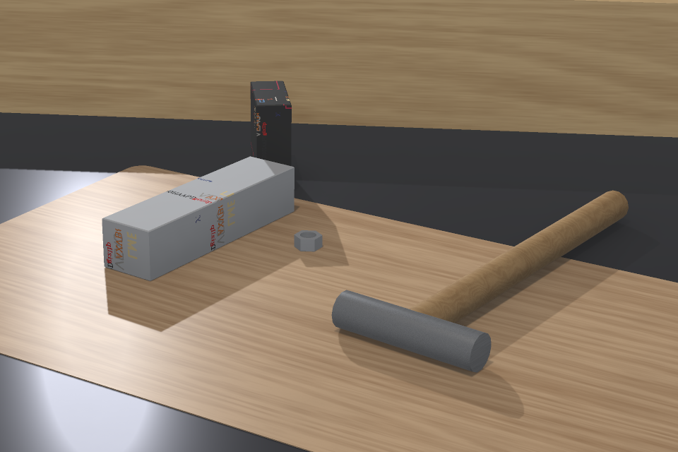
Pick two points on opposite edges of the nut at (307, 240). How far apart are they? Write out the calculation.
True size ≈ 2.1 cm
Opposite edges: (294, 240), (321, 240)
Size in pixels = 321 − 294 = 27 px
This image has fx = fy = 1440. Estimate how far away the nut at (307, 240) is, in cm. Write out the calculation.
Depth = focal length × true size ÷ size in pixels = 1440 × 2.1 ÷ 27 = 112.0 cm
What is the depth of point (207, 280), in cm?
107.1
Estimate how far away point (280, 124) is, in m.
1.223
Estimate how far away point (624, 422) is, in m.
0.878
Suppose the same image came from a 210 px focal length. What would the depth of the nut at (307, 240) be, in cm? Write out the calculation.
Depth = focal length × true size ÷ size in pixels = 210 × 2.1 ÷ 27 = 16.3 cm
